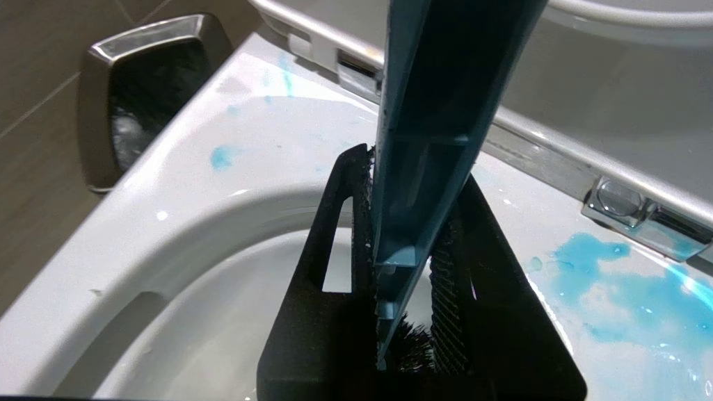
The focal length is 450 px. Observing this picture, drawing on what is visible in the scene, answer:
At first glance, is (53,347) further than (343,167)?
Yes

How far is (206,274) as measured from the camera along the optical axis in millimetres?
318

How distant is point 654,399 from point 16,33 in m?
0.613

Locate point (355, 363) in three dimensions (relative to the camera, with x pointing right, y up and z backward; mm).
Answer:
(0, -26, -72)

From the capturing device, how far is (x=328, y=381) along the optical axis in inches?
2.74

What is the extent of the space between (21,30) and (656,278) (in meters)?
0.595

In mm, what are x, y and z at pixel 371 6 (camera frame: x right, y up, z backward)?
(9, 112, -257)

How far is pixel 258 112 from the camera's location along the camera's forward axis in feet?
1.019

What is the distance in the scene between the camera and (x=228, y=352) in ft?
1.066

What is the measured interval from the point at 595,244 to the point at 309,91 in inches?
8.07

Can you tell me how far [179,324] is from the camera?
31.6 cm

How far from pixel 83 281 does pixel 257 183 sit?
0.113m

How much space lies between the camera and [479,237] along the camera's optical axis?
0.095 metres

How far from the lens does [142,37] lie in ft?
1.722

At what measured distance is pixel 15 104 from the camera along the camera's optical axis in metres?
0.497

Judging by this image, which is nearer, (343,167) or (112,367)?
(343,167)

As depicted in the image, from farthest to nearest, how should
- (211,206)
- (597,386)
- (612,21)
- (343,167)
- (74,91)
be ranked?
(74,91) → (211,206) → (597,386) → (612,21) → (343,167)

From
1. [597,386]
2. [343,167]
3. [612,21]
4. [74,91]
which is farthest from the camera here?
[74,91]

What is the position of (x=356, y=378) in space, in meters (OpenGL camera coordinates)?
(0.000, -0.027, -0.070)

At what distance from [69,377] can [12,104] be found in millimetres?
378

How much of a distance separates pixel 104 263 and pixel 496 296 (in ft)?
0.829

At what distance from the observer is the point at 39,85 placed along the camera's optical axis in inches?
19.90

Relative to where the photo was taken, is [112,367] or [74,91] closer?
[112,367]
